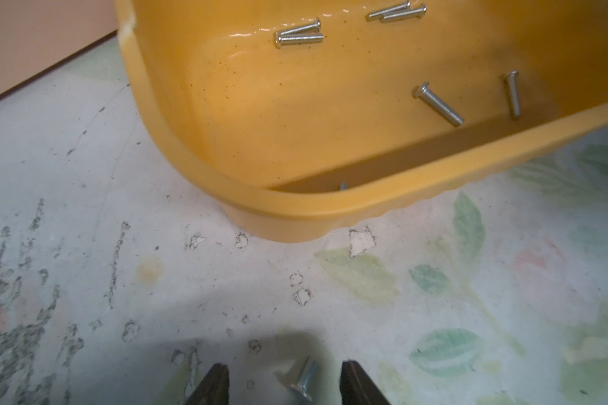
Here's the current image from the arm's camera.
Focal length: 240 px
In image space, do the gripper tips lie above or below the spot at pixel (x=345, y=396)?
above
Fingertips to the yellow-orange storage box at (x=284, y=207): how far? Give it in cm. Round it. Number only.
7
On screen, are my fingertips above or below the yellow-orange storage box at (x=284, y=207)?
below
